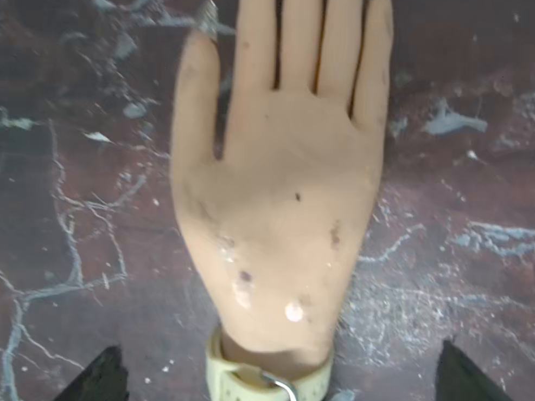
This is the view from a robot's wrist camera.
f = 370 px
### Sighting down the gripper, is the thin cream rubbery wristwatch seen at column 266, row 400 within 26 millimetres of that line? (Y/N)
N

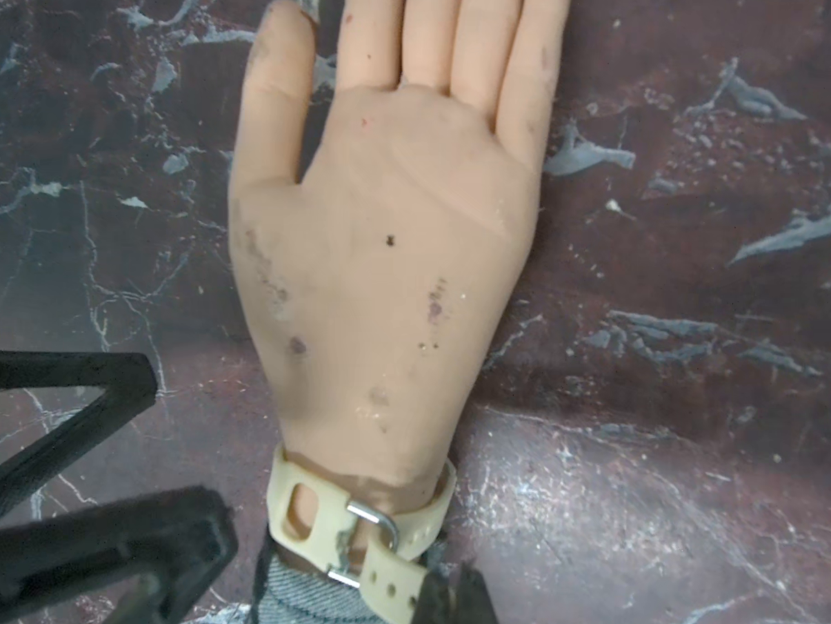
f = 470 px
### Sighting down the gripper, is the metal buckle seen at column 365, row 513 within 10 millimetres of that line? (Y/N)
N

